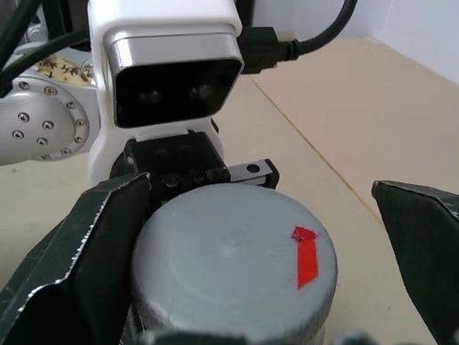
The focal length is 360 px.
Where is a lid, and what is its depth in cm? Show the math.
Location: (229, 264)
Edges: (135, 247), (336, 280)
Span in the image = √((336 − 135)² + (280 − 247)²) = 204 px
Physical span ≈ 4.5 cm
Distance from the camera = focal length × physical span ÷ span in the image = 360 × 4.5 ÷ 204 = 7.9 cm
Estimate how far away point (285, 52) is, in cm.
13.7
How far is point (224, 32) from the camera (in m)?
0.113
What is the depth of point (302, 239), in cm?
8.6
